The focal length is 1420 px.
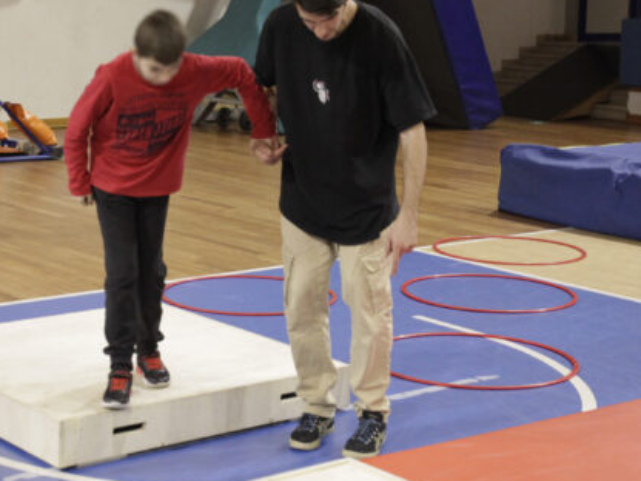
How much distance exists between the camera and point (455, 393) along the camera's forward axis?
5.12 metres

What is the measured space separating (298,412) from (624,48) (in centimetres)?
1108

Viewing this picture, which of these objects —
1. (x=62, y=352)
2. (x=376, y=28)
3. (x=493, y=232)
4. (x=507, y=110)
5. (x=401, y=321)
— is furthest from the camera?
(x=507, y=110)

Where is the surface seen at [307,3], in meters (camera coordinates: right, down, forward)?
(-0.04, -0.65, 3.89)

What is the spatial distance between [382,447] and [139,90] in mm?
1349

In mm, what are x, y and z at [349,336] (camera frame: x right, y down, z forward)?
(116, 400, 5970)

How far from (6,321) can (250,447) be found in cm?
177

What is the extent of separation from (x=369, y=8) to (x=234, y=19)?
8.99m

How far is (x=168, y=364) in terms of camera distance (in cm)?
480

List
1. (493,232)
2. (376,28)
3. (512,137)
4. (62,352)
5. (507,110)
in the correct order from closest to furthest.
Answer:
(376,28)
(62,352)
(493,232)
(512,137)
(507,110)

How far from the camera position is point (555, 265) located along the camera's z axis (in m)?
7.41

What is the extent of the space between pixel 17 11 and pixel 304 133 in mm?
9333

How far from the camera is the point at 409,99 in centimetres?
400

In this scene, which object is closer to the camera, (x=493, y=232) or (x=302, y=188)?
(x=302, y=188)

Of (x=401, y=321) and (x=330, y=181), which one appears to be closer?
(x=330, y=181)

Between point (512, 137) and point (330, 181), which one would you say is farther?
point (512, 137)

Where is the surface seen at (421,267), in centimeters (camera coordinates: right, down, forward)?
(51, 14, 736)

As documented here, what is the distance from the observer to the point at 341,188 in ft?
13.6

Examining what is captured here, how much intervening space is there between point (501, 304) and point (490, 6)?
11012 mm

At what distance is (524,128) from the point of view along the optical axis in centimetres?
1443

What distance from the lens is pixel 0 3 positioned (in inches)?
502

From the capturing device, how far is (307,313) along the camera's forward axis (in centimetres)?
436

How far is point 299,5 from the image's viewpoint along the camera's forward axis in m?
3.93
